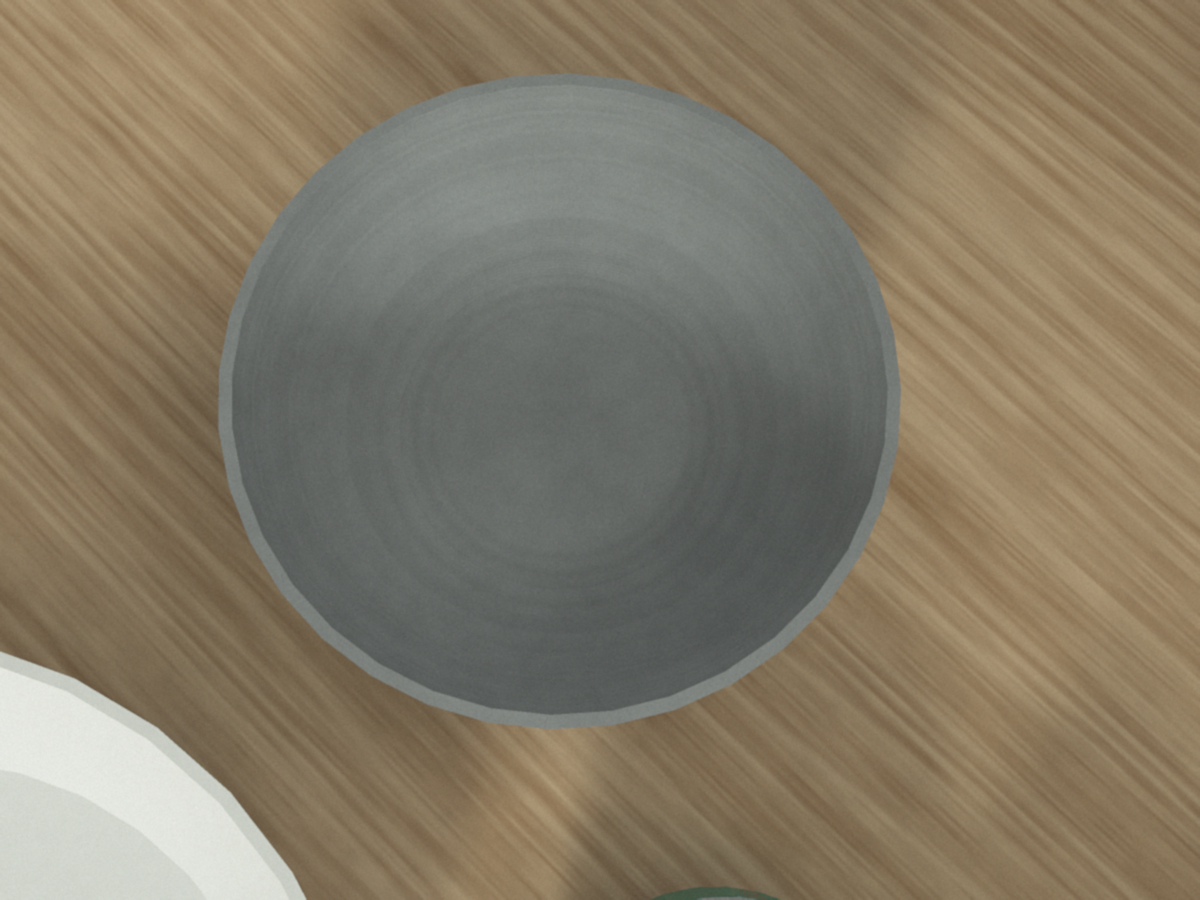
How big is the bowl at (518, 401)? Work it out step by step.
Physical size ≈ 15.3 cm
Edge pixels: (219, 401), (900, 401)
Apparent size = 900 - 219 = 681 px
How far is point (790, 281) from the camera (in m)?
0.32
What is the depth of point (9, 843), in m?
0.31
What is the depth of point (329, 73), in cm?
36.2
